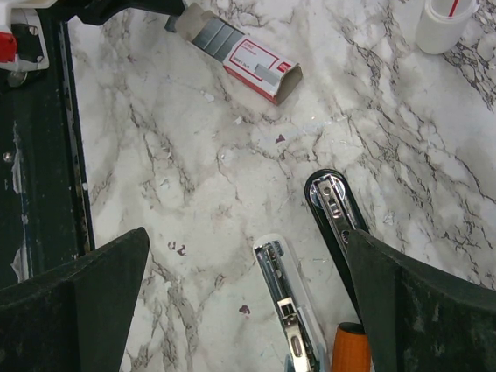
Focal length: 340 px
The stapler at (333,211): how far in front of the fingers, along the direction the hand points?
The stapler at (333,211) is 7.6 cm ahead.
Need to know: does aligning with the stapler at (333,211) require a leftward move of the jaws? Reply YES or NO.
NO
